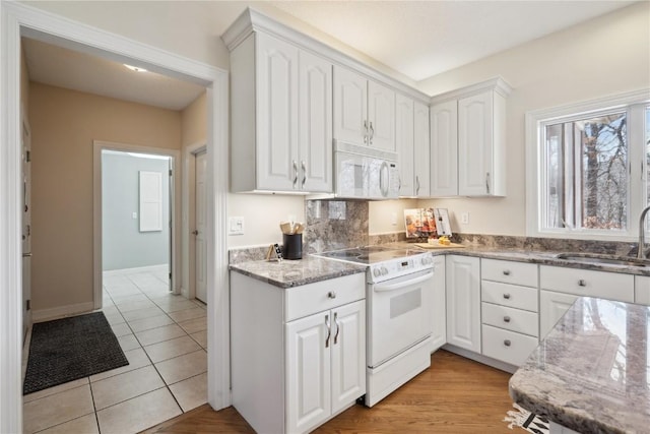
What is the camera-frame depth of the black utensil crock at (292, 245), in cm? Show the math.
Edge pixels: (293, 233), (293, 260)
Real size parallel to the image plane ~ 18.9 cm
Size in pixels = 260 - 233 = 27 px
Focal length ~ 310 px
Distance from the camera = focal length * real size / size in pixels = 310 * 18.9 / 27 = 217.0 cm
